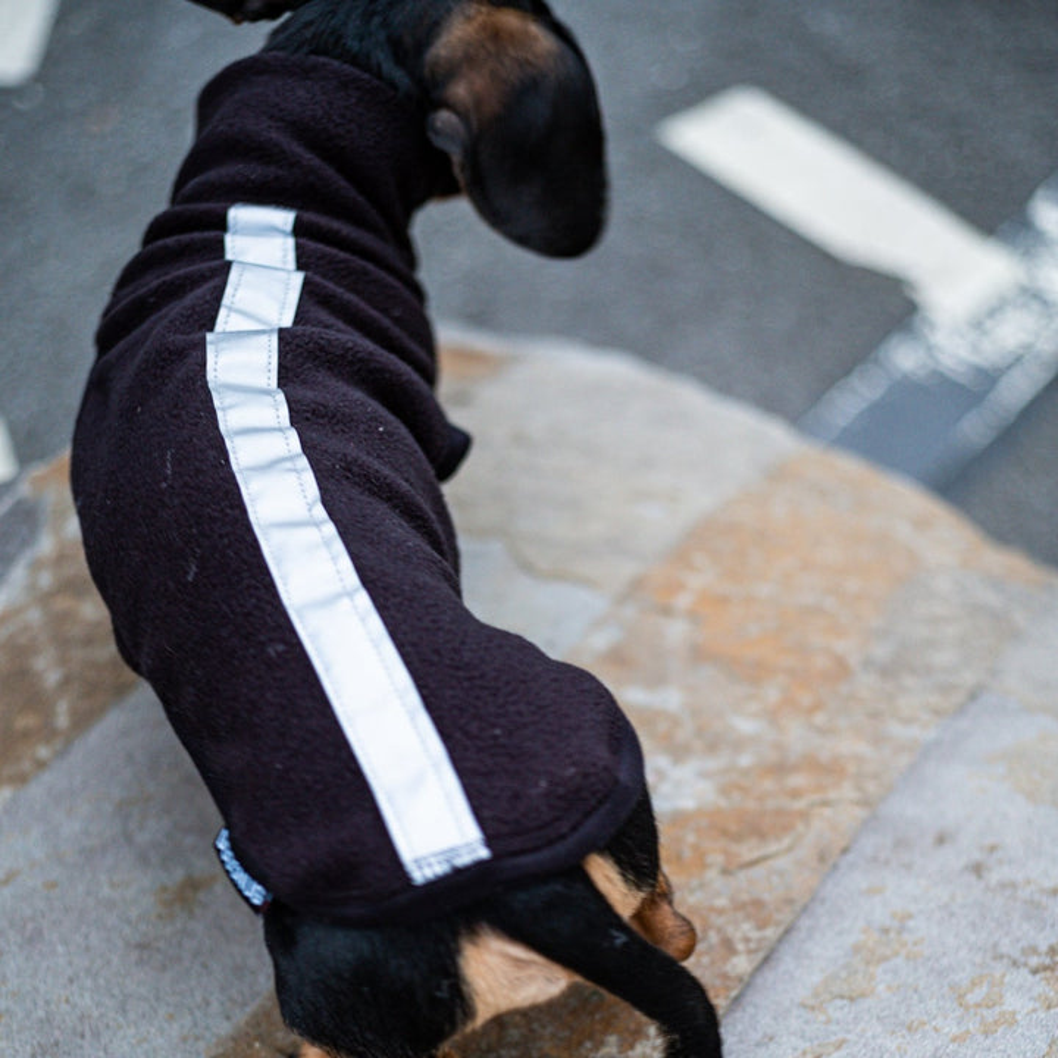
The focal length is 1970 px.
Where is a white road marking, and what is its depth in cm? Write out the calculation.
Location: (841, 199)
Endpoints: (685, 110), (1005, 293)
Size in the image = sqrt((1005 - 685)**2 + (293 - 110)**2) = 369 px
True size ~ 31.0 cm
Distance = focal length * true size / size in the image = 1970 * 31.0 / 369 = 165.5 cm
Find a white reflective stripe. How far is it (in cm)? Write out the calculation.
Location: (331, 578)
Endpoints: (237, 207), (437, 872)
Size in the image = sqrt((437 - 237)**2 + (872 - 207)**2) = 694 px
True size ~ 27.5 cm
Distance = focal length * true size / size in the image = 1970 * 27.5 / 694 = 78.1 cm
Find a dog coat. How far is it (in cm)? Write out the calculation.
Location: (319, 525)
Endpoints: (213, 84), (419, 913)
Size in the image = sqrt((419 - 213)**2 + (913 - 84)**2) = 854 px
True size ~ 35.2 cm
Distance = focal length * true size / size in the image = 1970 * 35.2 / 854 = 81.2 cm
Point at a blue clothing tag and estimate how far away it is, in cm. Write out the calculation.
Location: (240, 875)
Endpoints: (216, 836), (263, 908)
Size in the image = sqrt((263 - 216)**2 + (908 - 836)**2) = 86 px
True size ~ 3.5 cm
Distance = focal length * true size / size in the image = 1970 * 3.5 / 86 = 80.2 cm
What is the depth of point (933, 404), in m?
1.520
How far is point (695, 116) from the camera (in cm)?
172.7
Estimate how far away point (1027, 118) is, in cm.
177.0
